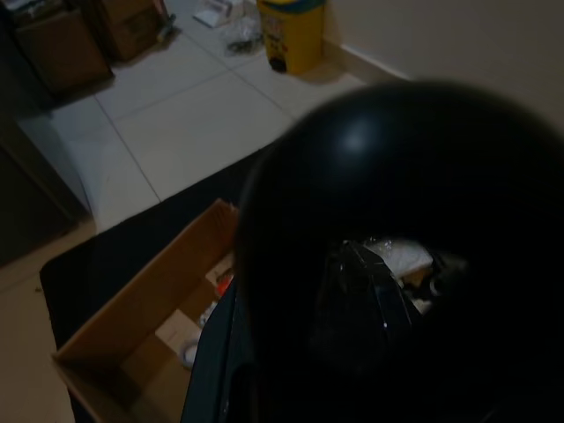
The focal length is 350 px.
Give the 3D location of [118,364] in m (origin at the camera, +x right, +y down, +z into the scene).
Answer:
(-0.305, 0.277, 0.642)

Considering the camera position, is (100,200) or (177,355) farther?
(100,200)

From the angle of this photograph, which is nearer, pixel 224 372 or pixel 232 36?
pixel 224 372

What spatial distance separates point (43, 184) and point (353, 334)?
90.9cm

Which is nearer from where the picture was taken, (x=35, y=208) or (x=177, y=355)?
(x=177, y=355)

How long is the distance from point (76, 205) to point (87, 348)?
1.353ft

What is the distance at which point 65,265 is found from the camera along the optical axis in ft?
2.68

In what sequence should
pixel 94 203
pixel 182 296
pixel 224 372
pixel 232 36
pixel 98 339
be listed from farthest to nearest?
1. pixel 232 36
2. pixel 94 203
3. pixel 182 296
4. pixel 98 339
5. pixel 224 372

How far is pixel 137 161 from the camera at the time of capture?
110.8cm

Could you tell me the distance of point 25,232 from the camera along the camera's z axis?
2.728 feet

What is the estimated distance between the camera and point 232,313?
78 millimetres

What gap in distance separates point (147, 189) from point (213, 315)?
40.45 inches

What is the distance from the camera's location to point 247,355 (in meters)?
0.07

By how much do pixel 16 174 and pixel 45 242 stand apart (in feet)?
0.65

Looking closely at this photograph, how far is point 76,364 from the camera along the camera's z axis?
1.840 feet

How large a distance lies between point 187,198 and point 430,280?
0.60m

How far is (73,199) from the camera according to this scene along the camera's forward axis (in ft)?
2.75

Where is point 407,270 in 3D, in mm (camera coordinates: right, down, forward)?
(232, 107, 661)

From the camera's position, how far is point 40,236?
854 mm

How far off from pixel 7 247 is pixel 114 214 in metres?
0.25

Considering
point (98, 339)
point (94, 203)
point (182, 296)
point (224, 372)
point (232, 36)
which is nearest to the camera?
point (224, 372)

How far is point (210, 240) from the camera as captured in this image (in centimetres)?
70.6

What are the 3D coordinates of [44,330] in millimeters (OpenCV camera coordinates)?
(-502, 245, 727)
